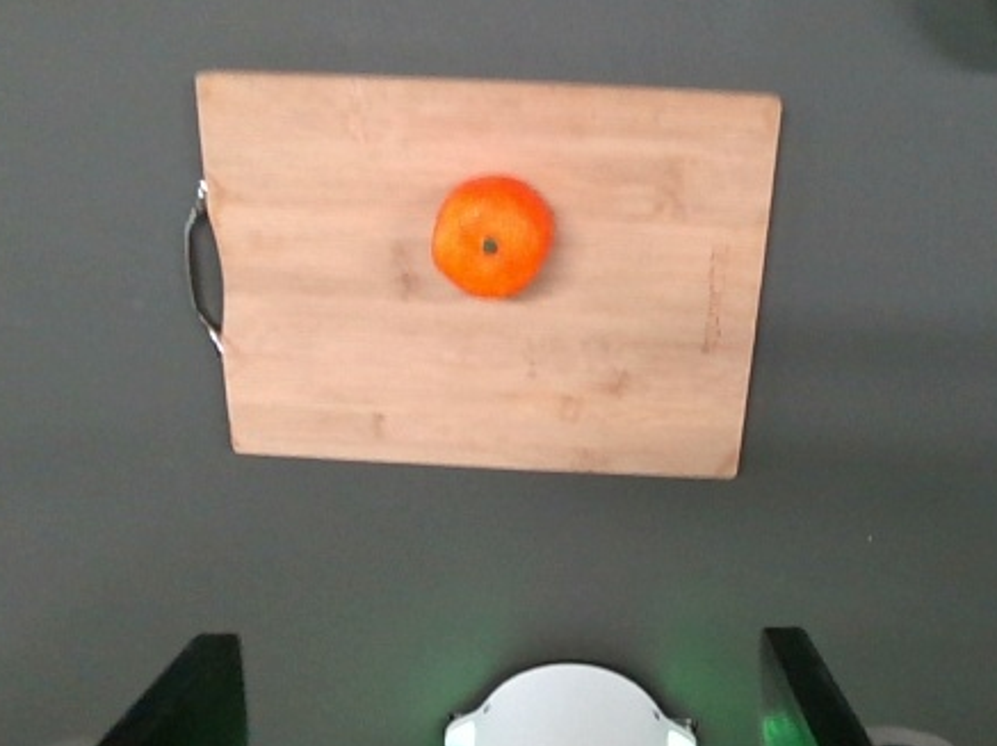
Q: camera to the board at (x=626, y=368) distance pls
Use a full sentence.
A: The estimated depth of the board at (x=626, y=368) from the camera is 0.546 metres.
Q: How far to the side of the end effector does the orange at (x=491, y=233) lie? Use a full sentence.
A: Lining my fingers up with the orange at (x=491, y=233) takes a sideways move of 0.027 metres left.
Q: How far to the left or right of where the gripper is pointing is the board at (x=626, y=368)? Use a full sentence.
A: The arm's lateral step to align the jaws with the board at (x=626, y=368) is 0.050 metres right.
Q: wrist camera vertical offset from the gripper's centerline to the orange at (x=491, y=233)
Use a full sentence.
A: The vertical component of the orange at (x=491, y=233)'s offset from the gripper axis, in the wrist image, is 0.098 metres up.
